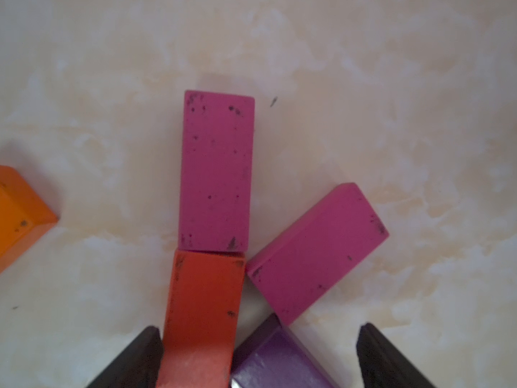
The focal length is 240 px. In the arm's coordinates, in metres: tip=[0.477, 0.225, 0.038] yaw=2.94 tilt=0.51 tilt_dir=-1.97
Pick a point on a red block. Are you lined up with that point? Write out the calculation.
Red block: at (201, 321)
Going straight down, the gripper lands at: (252, 314)
Gap right in the image ≈ -0.023 m
Gap up in the image ≈ 0.003 m
Image right, in the arm's axes = (cos(yaw), sin(yaw)) = (cos(2.94), sin(2.94)) = (-0.980, 0.200)
Image up, in the arm's axes = (-sin(yaw), cos(yaw)) = (-0.200, -0.980)
Move = gap right × image right + gap up × image up = -0.023 × (-0.980, 0.200) + 0.003 × (-0.200, -0.980) = (0.022, -0.008) m
New position = tip + move = (0.477, 0.225) + (0.022, -0.008) = (0.499, 0.217) m
Distance to move = √(0.022² + (-0.008)²) = 0.023 m
Lined up (within 0.02 m)? 0.023 ≥ 0.02, so no
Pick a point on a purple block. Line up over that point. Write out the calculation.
Purple block: at (287, 378)
Going straight down, the gripper lands at: (252, 314)
Gap right in the image ≈ 0.015 m
Gap up in the image ≈ -0.022 m
Image right, in the arm's axes = (cos(yaw), sin(yaw)) = (cos(2.94), sin(2.94)) = (-0.980, 0.200)
Image up, in the arm's axes = (-sin(yaw), cos(yaw)) = (-0.200, -0.980)
Move = gap right × image right + gap up × image up = 0.015 × (-0.980, 0.200) + (-0.022) × (-0.200, -0.980) = (-0.010, 0.025) m
New position = tip + move = (0.477, 0.225) + (-0.010, 0.025) = (0.467, 0.250) m
Distance to move = √((-0.010)² + 0.025²) = 0.027 m
Already lined up (within 0.02 m)? 0.027 ≥ 0.02, so no
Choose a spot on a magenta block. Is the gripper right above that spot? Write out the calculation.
Magenta block: at (217, 171)
Going straight down, the gripper lands at: (252, 314)
Gap right in the image ≈ -0.017 m
Gap up in the image ≈ 0.062 m
Image right, in the arm's axes = (cos(yaw), sin(yaw)) = (cos(2.94), sin(2.94)) = (-0.980, 0.200)
Image up, in the arm's axes = (-sin(yaw), cos(yaw)) = (-0.200, -0.980)
Move = gap right × image right + gap up × image up = -0.017 × (-0.980, 0.200) + 0.062 × (-0.200, -0.980) = (0.004, -0.064) m
New position = tip + move = (0.477, 0.225) + (0.004, -0.064) = (0.481, 0.161) m
Distance to move = √(0.004² + (-0.064)²) = 0.064 m
Lined up (within 0.02 m)? 0.064 ≥ 0.02, so no
